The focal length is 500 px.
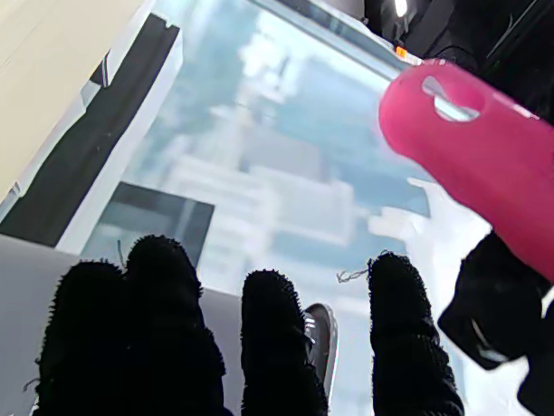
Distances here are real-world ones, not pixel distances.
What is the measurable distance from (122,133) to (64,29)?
27.9 cm

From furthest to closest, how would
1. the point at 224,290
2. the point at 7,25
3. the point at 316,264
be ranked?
the point at 316,264, the point at 224,290, the point at 7,25

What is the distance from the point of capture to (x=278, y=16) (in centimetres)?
99.3

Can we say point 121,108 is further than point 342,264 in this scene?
Yes

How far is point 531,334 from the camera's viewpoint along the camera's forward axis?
0.109 metres

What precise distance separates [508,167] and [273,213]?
1.985 ft

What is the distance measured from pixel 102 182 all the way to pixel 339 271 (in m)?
0.324

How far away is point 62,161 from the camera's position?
2.165ft

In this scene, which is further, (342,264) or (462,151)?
(342,264)

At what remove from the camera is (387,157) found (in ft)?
2.935

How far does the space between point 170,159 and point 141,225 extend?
0.431ft

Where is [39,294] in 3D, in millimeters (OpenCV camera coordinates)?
(-110, 40, 247)

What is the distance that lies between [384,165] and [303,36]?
0.345 meters

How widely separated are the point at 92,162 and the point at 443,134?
0.627m

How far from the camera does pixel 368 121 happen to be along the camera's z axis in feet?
3.127

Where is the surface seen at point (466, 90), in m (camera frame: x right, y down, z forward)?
(0.044, -0.027, 0.110)

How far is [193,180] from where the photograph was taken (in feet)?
2.319

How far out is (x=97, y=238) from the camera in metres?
0.591

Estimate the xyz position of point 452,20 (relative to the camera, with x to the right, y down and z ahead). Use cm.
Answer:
(158.5, -169.4, 430.3)

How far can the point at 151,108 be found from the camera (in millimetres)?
789

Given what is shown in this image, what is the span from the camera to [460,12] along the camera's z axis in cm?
428.6

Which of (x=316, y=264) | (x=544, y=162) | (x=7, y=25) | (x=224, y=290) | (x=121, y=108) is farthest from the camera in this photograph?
(x=121, y=108)

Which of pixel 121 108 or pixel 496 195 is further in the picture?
pixel 121 108
